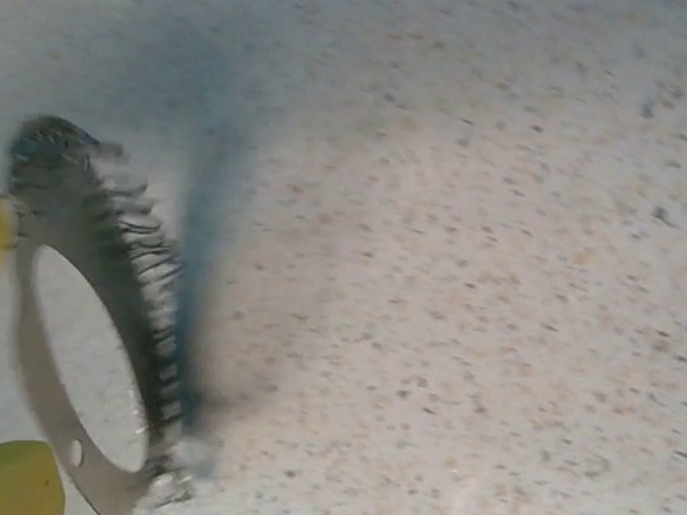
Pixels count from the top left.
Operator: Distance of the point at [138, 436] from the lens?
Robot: 35.4 centimeters
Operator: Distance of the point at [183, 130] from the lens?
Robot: 33.9 centimeters
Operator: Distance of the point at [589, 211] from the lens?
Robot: 19.9 centimeters
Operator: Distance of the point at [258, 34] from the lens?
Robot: 30.4 centimeters
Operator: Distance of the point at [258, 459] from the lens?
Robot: 29.3 centimeters
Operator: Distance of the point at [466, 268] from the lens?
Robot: 22.7 centimeters
